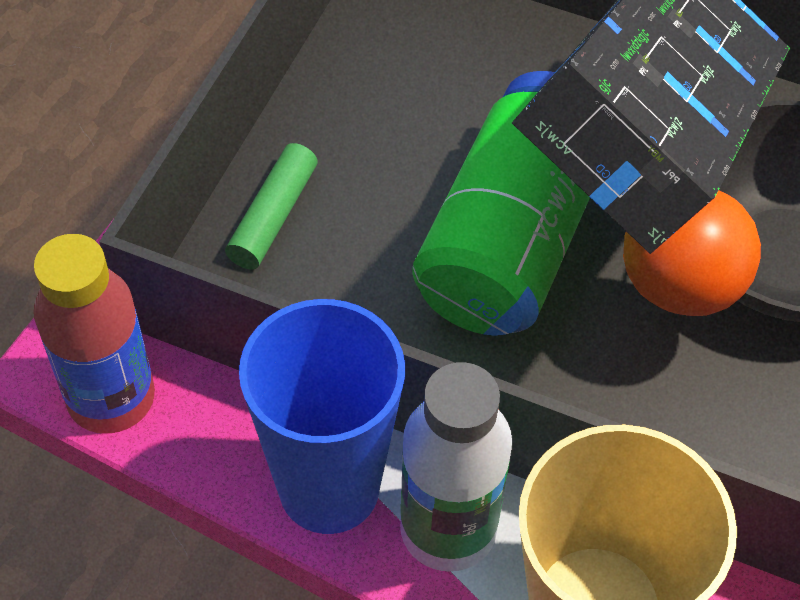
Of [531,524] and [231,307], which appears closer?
[531,524]

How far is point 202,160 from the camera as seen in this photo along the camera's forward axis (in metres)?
0.767

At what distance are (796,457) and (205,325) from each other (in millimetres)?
294

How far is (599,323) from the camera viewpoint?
2.480 ft

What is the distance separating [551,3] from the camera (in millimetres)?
872

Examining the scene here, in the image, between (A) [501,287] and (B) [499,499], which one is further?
(A) [501,287]

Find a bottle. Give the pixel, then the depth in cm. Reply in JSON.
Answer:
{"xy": [91, 336], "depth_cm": 65.0}

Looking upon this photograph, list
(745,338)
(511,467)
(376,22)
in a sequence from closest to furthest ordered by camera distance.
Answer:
1. (511,467)
2. (745,338)
3. (376,22)

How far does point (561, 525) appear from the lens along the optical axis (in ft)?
2.168

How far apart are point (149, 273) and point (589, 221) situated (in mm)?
241

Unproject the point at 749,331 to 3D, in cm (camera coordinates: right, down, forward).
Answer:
(17.9, 1.6, 75.5)

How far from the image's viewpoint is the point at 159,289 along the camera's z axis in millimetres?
705

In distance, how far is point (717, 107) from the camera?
0.657 meters

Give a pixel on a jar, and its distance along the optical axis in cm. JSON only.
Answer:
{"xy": [500, 226], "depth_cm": 70.6}

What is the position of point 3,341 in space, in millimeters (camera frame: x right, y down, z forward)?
(-393, 41, 1464)

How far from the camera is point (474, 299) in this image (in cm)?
72.0

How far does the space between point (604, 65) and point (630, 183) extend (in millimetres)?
50

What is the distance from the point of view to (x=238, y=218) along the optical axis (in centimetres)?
78.8

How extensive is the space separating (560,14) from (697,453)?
33.4 cm
